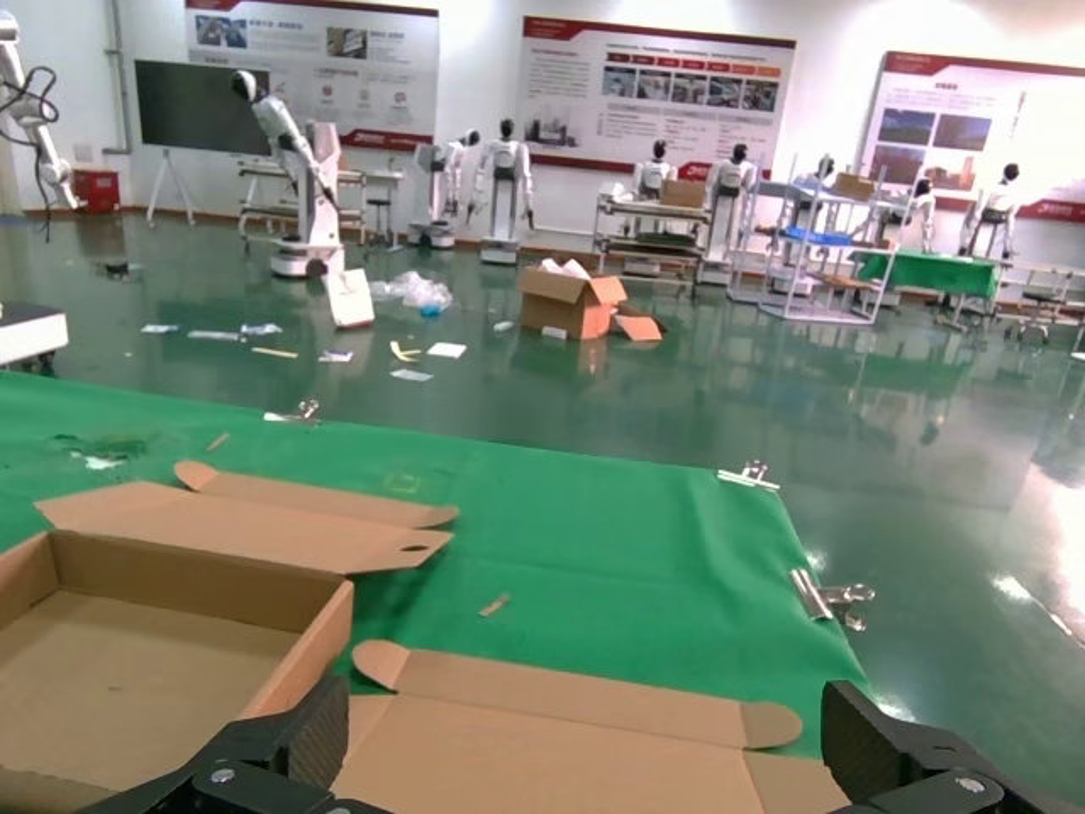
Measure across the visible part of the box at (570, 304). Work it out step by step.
Actual size ≈ 62.7 cm
Edge pixels: (522, 299), (613, 310)
Size in pixels = √((613 − 522)² + (310 − 299)²) = 92 px
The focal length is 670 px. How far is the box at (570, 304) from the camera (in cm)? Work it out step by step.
Depth = focal length × actual size / size in pixels = 670 × 62.7 / 92 = 456.6 cm
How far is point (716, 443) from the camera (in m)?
3.032
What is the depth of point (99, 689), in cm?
41.6
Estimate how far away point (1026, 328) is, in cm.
603.9
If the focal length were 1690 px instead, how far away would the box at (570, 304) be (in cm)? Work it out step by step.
Depth = focal length × actual size / size in pixels = 1690 × 62.7 / 92 = 1151.8 cm
